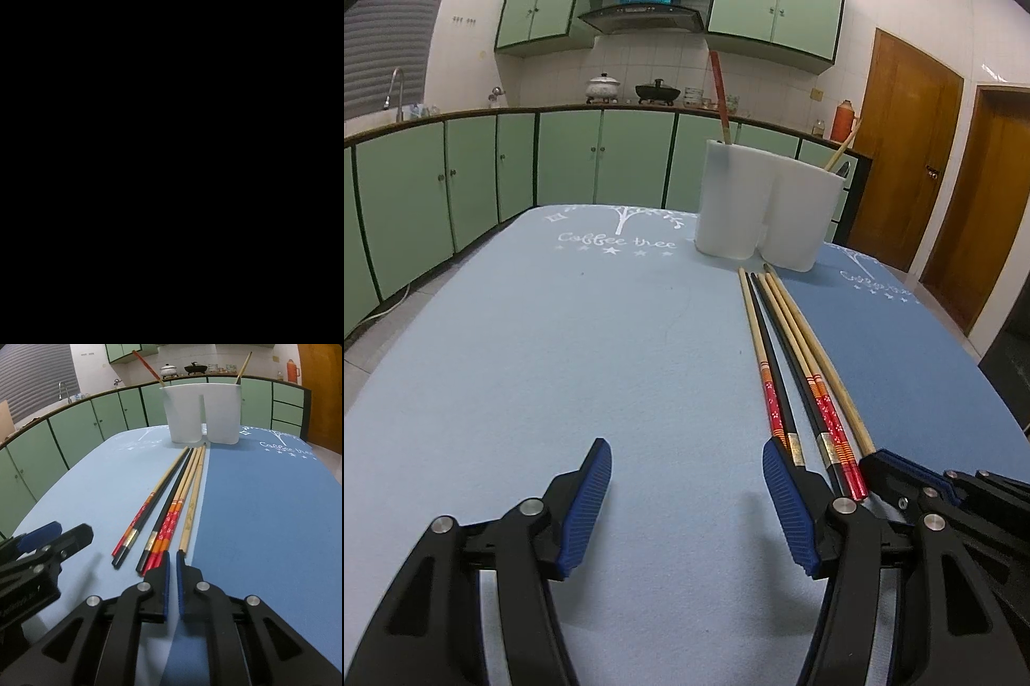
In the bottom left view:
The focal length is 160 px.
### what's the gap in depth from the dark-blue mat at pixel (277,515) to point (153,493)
4.7cm

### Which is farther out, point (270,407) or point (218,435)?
Point (270,407)

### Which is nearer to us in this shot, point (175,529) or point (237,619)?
Point (237,619)

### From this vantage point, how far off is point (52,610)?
9.9cm

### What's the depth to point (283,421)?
122.1cm

